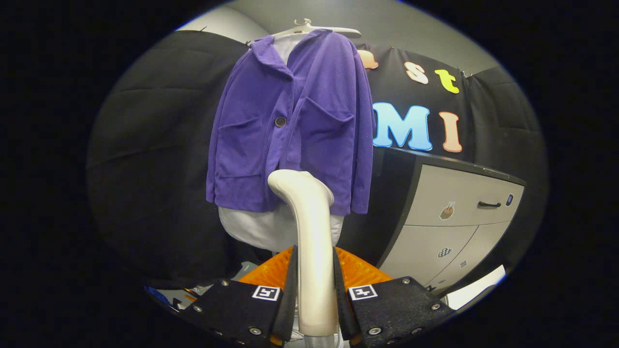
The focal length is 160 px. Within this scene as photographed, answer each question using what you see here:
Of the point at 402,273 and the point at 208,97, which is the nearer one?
the point at 402,273

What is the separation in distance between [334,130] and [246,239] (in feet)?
1.207

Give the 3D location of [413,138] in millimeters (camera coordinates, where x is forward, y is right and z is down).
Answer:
(741, 559, -267)

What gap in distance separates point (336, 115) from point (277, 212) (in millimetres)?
264

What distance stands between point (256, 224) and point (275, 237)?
5.9cm

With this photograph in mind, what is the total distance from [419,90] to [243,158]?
1063 mm

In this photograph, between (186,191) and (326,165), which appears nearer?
(326,165)

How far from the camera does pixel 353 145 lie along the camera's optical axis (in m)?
0.298

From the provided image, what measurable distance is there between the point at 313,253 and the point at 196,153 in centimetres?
88.9

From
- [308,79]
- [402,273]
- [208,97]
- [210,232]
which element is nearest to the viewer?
[308,79]

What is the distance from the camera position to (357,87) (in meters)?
0.284

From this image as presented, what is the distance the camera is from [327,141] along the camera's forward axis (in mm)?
291

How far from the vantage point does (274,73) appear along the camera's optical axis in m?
0.264

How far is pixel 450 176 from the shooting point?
0.228 metres

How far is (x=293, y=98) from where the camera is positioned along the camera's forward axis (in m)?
0.271

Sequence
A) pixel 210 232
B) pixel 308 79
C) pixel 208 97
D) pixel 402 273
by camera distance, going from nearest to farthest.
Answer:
pixel 308 79 → pixel 402 273 → pixel 208 97 → pixel 210 232

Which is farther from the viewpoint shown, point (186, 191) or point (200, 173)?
point (200, 173)

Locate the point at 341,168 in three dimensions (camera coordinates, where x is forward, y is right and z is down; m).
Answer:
(0.300, 0.052, -0.026)

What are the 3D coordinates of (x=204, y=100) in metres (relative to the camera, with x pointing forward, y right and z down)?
(0.632, -0.633, -0.524)

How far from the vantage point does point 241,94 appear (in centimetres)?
30.2

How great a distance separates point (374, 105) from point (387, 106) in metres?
0.082

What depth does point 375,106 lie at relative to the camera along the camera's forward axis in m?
0.768

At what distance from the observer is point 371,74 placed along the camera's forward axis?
73.2 centimetres
